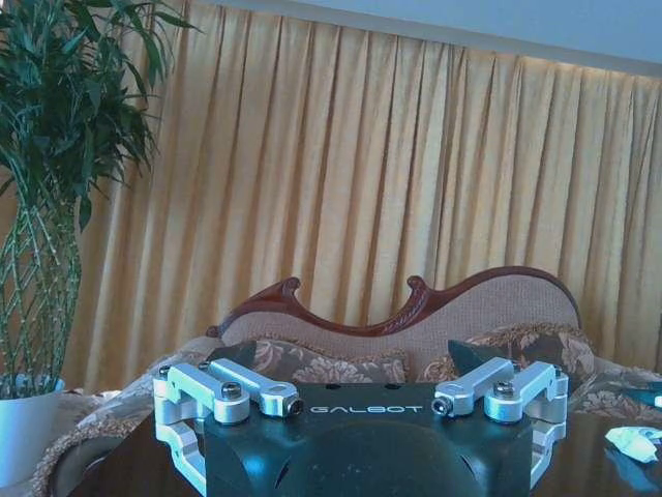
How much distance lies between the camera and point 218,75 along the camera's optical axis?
7.631ft

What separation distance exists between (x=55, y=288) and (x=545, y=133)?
2748 millimetres

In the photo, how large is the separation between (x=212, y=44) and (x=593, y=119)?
7.654 ft

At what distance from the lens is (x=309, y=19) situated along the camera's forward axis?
234.7 cm

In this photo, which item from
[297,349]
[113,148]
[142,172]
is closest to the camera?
[297,349]

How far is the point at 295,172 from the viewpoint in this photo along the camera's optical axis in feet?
7.725

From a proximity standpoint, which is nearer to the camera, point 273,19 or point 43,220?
point 43,220

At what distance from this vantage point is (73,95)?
5.089 feet

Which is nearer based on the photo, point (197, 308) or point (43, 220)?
point (43, 220)

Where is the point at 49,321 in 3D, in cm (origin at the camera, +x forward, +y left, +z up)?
(173.8, 121.7, -29.4)

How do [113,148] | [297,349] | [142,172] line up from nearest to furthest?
[297,349], [113,148], [142,172]

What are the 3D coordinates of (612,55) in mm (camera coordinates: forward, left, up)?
(2225, -1550, 1091)

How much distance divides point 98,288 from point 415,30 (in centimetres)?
230.9

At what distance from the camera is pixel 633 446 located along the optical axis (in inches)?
20.47

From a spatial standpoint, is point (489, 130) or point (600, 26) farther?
point (489, 130)

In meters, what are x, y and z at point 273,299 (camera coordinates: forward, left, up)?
(1.807, 0.258, -0.206)

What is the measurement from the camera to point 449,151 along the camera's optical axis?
2.407 metres

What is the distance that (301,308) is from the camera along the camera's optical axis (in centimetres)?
182.2

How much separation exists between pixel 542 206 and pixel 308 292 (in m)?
1.520

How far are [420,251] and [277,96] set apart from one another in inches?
47.70

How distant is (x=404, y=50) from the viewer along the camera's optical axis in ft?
7.849

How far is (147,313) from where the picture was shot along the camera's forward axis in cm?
228.7

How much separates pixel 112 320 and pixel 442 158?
2.092 m
